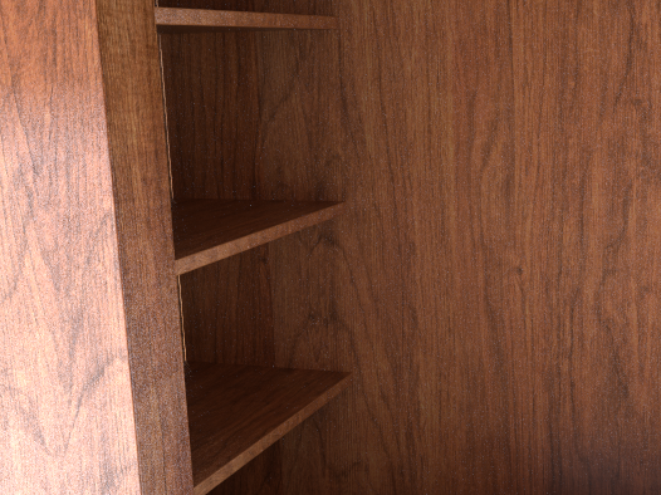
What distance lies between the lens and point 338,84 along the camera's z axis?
2353 mm

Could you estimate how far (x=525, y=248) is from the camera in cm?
225

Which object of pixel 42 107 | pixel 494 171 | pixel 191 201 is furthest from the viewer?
pixel 191 201

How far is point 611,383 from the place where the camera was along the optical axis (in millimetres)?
2227

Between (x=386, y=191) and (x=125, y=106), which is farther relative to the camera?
(x=386, y=191)

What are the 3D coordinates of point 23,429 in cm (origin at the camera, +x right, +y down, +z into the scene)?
(-47, 28, 175)

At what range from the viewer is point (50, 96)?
5.32ft

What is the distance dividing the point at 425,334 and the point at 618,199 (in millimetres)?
506

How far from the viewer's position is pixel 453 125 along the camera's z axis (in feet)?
7.45

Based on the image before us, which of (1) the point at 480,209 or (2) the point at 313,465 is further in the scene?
(2) the point at 313,465

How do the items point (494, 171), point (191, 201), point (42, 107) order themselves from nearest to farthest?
point (42, 107)
point (494, 171)
point (191, 201)

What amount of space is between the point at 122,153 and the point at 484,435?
110 centimetres

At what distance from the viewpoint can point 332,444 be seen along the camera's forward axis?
2.51 m

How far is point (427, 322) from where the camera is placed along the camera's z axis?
93.1 inches

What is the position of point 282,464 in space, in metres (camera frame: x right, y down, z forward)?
(-0.11, 0.50, 2.57)

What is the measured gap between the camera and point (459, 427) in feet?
7.80

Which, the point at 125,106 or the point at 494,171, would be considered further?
the point at 494,171

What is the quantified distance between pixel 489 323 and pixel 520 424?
8.9 inches

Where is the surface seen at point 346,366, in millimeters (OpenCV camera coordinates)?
(35, 262, 2459)

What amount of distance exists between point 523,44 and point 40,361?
1095mm

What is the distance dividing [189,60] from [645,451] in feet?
4.19

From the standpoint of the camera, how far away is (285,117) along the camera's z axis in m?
2.41

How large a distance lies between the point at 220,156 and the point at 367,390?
60cm
